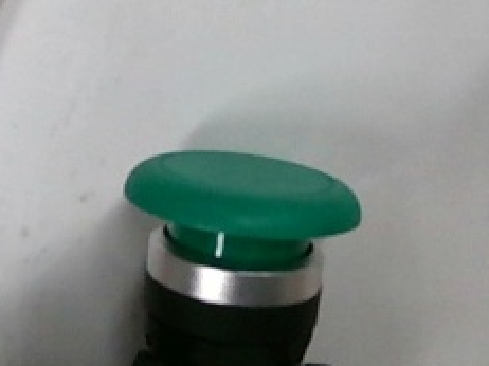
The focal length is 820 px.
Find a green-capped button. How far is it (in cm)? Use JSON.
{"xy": [246, 212], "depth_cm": 12.5}
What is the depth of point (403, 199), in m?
0.160
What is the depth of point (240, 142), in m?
0.158
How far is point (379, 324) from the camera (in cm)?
16.2
